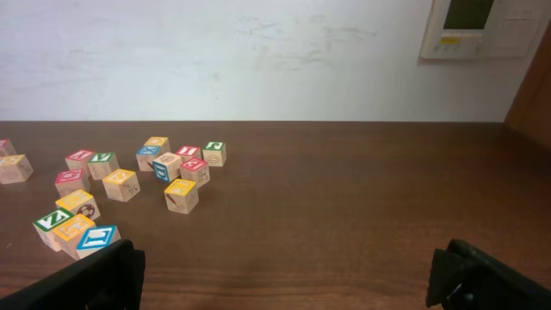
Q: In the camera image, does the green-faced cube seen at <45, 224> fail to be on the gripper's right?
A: yes
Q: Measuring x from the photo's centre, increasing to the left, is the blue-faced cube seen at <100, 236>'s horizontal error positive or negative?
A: positive
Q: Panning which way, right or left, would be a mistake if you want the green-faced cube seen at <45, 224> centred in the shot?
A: right
